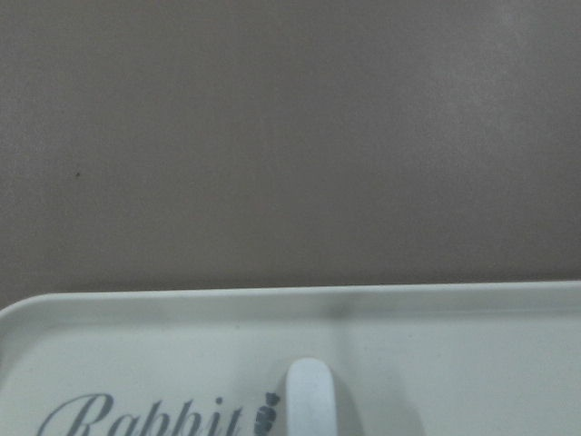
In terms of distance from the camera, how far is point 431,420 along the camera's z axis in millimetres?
158

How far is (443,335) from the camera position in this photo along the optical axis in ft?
0.56

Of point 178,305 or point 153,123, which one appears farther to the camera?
point 153,123

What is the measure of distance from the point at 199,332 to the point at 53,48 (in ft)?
0.55

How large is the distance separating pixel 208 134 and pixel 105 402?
0.397 ft

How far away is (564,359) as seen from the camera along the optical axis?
168 millimetres

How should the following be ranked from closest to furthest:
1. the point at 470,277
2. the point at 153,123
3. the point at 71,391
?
the point at 71,391, the point at 470,277, the point at 153,123

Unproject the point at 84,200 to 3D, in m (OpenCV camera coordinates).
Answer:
(-0.091, -0.009, 0.187)

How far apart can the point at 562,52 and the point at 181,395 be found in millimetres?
255

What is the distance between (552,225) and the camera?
0.19 m

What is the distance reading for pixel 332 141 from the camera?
203 millimetres

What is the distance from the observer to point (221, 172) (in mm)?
195

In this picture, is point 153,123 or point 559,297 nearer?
point 559,297

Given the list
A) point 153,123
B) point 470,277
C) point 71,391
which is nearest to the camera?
point 71,391

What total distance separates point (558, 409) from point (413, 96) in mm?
151

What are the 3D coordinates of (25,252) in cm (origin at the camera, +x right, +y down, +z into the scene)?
(-11.2, 1.4, 17.7)

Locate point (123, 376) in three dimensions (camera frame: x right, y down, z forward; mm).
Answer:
(-63, 59, 160)

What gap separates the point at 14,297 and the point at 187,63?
135 mm

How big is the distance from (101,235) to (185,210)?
3.7 centimetres

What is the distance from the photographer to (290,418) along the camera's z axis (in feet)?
0.48

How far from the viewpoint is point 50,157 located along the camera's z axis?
0.637 ft

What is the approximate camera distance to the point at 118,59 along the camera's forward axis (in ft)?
0.71

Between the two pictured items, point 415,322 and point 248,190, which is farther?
point 248,190
